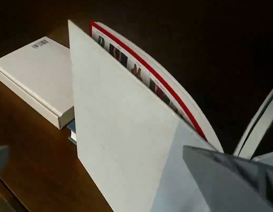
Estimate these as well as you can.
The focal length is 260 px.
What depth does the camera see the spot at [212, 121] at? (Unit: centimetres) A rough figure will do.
The spot at [212, 121] is at a depth of 44 centimetres.
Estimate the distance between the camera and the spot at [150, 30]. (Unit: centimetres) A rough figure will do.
The spot at [150, 30] is at a depth of 41 centimetres.
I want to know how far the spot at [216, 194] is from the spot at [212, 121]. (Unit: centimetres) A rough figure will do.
The distance from the spot at [216, 194] to the spot at [212, 121] is 36 centimetres.
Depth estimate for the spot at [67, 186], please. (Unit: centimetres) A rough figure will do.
Measured from the camera, the spot at [67, 186] is 37 centimetres away.
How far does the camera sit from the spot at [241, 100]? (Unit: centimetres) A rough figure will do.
By my estimate, the spot at [241, 100] is 38 centimetres from the camera.
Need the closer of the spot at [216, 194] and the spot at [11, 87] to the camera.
In the comparison between the spot at [216, 194] and the spot at [11, 87], the closer to the camera is the spot at [216, 194].
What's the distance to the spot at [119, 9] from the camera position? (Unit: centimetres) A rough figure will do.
Seen from the camera, the spot at [119, 9] lies at a depth of 42 centimetres.
